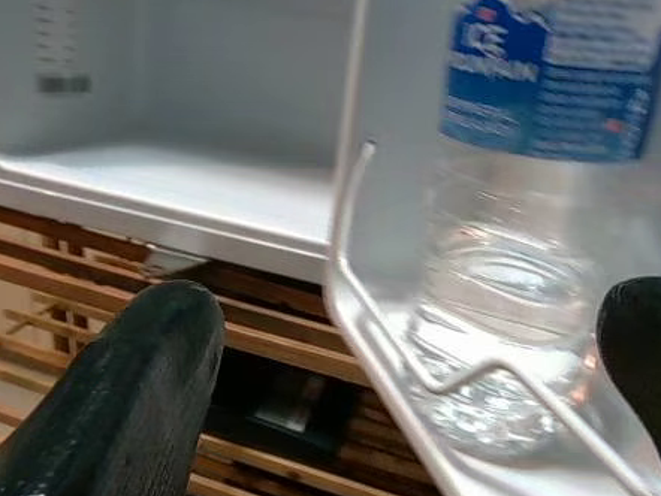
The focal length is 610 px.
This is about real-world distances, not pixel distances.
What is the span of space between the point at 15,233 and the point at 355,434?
333 millimetres

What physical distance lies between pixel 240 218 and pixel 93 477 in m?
0.390

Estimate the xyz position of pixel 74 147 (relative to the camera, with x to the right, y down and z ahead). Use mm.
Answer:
(-224, -89, 544)

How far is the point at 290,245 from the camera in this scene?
42.8 cm

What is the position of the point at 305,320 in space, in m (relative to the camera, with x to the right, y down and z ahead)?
(-0.015, 0.048, 0.396)

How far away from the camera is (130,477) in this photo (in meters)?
0.065

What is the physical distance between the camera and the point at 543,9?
146 mm

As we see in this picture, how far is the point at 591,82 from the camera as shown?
0.488 feet

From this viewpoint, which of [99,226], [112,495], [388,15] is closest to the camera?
[112,495]

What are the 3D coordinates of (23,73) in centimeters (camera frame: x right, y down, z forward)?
(-25.0, -14.2, 50.7)

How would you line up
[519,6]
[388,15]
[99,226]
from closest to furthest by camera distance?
[519,6] < [388,15] < [99,226]

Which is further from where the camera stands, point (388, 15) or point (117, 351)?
point (388, 15)

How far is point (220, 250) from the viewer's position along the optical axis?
0.444 m

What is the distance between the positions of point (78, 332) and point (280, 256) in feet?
1.033

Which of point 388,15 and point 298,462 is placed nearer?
point 388,15

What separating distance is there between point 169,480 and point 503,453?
0.134 m

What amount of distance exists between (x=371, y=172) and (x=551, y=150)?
0.337 feet

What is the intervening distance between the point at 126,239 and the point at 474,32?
38.4 centimetres

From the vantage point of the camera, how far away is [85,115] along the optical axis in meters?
0.573

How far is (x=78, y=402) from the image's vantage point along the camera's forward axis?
6.4 cm

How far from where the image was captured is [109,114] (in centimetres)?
59.7

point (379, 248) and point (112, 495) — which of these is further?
point (379, 248)

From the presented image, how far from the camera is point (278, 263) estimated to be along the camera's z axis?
1.413 ft
